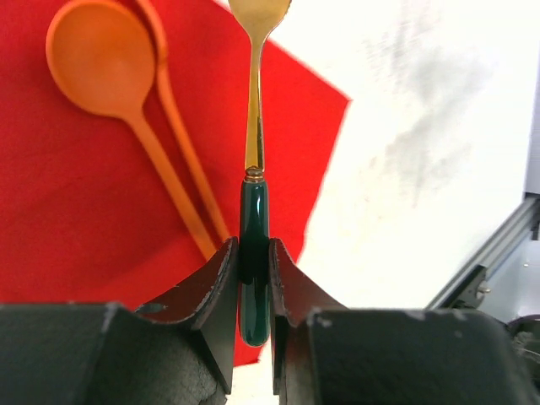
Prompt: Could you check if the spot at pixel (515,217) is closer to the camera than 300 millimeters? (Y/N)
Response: N.

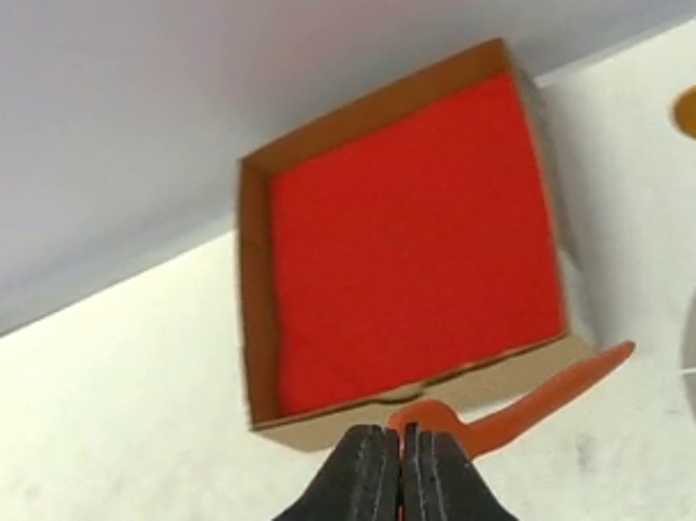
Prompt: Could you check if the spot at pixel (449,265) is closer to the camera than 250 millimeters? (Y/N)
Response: N.

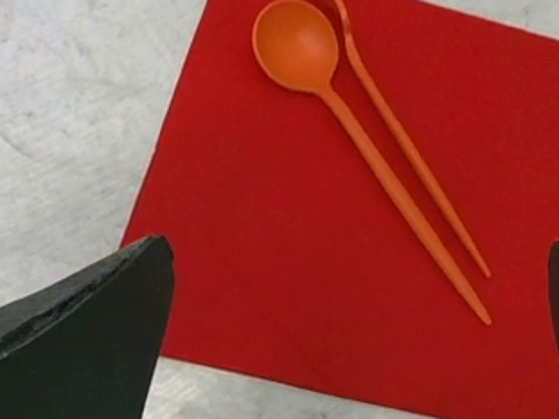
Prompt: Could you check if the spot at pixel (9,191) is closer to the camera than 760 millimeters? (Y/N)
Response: Y.

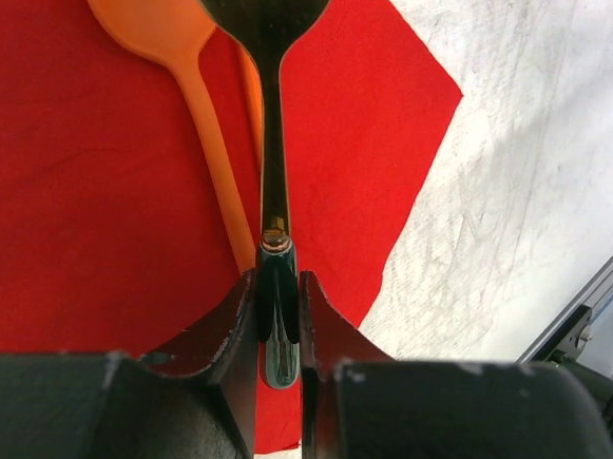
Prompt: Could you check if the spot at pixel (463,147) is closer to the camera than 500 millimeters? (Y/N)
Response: Y.

